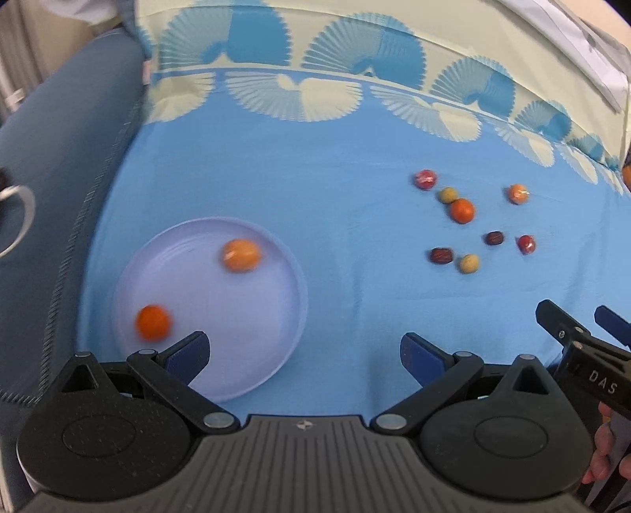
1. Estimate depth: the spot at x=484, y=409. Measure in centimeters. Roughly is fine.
6 cm
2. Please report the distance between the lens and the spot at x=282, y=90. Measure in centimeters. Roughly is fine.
50 cm
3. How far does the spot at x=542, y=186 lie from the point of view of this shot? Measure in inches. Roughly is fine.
19 in
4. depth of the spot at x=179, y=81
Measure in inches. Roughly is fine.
18 in
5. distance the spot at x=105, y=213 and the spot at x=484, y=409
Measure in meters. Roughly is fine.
0.41 m
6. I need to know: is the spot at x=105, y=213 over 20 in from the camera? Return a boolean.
False
